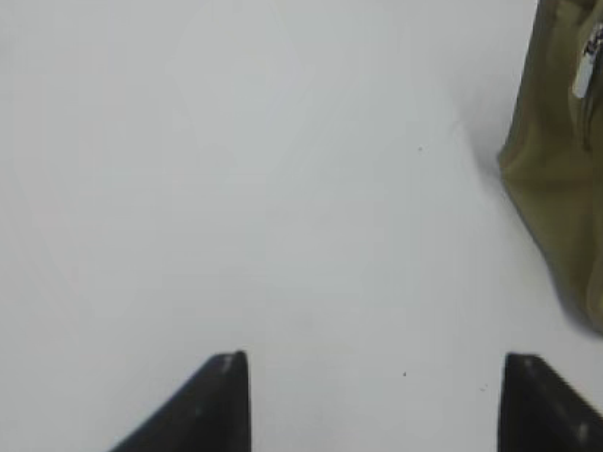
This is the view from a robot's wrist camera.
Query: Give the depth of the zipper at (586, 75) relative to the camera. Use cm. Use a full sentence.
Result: Along the camera's viewing axis, the zipper at (586, 75) is 35.2 cm out.
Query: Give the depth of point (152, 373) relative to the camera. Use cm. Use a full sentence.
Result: Along the camera's viewing axis, point (152, 373) is 40.8 cm out.
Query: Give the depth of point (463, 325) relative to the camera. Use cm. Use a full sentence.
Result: Along the camera's viewing axis, point (463, 325) is 41.5 cm out.
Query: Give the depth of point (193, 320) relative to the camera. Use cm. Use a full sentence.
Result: Along the camera's viewing axis, point (193, 320) is 43.0 cm out.
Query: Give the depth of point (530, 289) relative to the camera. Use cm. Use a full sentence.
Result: Along the camera's viewing axis, point (530, 289) is 43.0 cm out.
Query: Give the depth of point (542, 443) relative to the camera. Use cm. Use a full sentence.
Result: Along the camera's viewing axis, point (542, 443) is 9.2 cm out.
